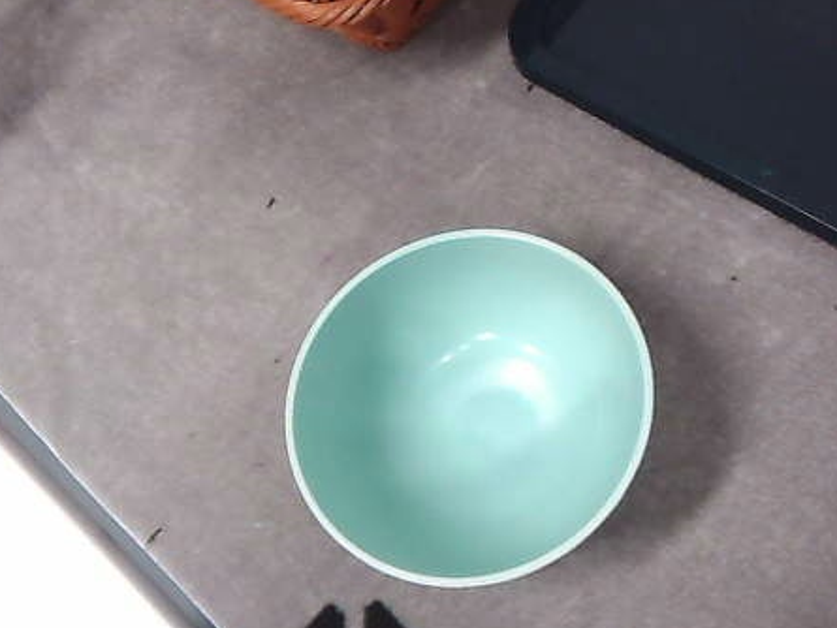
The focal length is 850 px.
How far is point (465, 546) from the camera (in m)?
0.293
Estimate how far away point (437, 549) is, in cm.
28.8
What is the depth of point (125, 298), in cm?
40.1
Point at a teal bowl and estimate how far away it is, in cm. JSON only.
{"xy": [471, 403], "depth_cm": 32.6}
